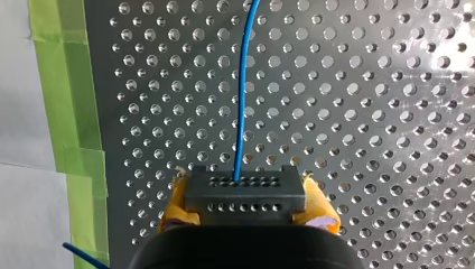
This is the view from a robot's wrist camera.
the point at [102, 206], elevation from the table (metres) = 0.000
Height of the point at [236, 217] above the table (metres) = 0.165
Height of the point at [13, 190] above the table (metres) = 0.000
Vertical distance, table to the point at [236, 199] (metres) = 0.166
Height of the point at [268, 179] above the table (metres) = 0.154
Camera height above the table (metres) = 0.270
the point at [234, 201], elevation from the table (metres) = 0.166
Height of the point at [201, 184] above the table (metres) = 0.161
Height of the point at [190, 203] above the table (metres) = 0.168
